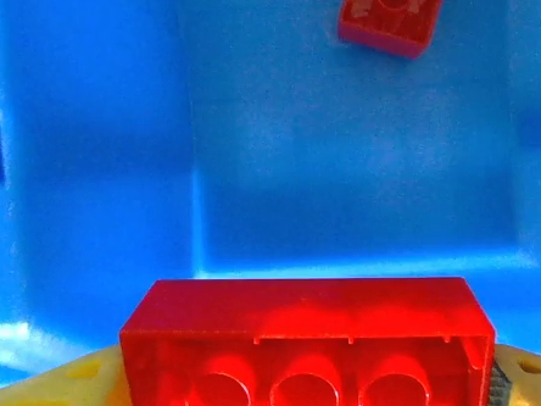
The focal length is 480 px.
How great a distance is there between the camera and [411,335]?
7.5 cm

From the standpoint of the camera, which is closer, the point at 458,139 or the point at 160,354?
the point at 160,354

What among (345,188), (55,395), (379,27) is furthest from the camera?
(345,188)

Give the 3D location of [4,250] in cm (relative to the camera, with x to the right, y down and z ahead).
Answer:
(-4.6, 0.8, 8.6)

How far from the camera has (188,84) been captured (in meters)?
0.191

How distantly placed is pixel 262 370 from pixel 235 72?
0.442 feet

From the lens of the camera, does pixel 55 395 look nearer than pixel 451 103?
Yes

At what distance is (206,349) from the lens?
0.266ft

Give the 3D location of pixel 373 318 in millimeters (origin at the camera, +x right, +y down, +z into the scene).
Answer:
(17, 19, 79)

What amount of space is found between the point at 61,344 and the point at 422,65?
15.4 centimetres

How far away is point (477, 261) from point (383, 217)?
41mm

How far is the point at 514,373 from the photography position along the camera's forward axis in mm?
75

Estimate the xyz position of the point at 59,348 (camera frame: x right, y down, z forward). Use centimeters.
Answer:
(-4.2, 2.9, 9.9)

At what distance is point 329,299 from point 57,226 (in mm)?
57

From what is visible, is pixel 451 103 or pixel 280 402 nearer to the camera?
pixel 280 402

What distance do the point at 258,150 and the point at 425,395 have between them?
0.128m

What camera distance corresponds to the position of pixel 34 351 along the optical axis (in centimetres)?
9.6

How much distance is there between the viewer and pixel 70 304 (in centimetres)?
10.1

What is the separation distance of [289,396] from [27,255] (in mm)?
53

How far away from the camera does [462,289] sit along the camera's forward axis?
3.39 inches

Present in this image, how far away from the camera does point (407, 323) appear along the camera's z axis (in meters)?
0.078

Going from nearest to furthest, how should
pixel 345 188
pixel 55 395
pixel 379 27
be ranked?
pixel 55 395, pixel 379 27, pixel 345 188

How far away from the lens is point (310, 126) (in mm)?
187
